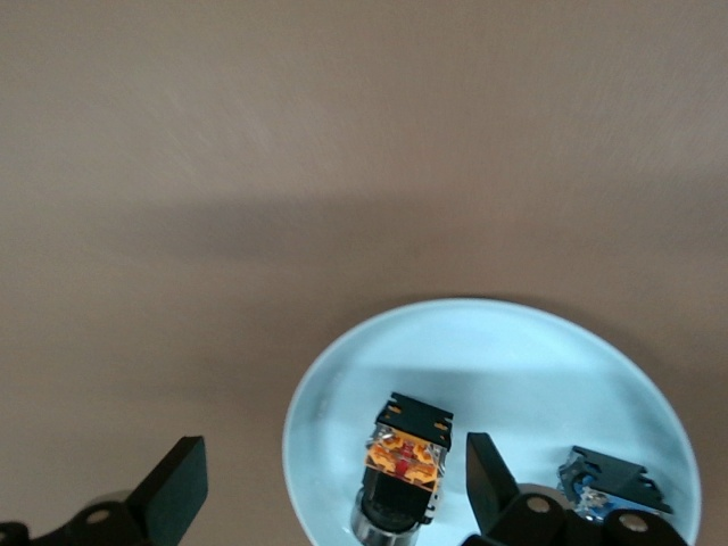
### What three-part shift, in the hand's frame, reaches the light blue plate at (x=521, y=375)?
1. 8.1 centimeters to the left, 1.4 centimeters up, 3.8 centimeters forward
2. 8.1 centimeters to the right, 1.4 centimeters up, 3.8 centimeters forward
2. 8.1 centimeters to the right, 1.4 centimeters up, 3.8 centimeters forward

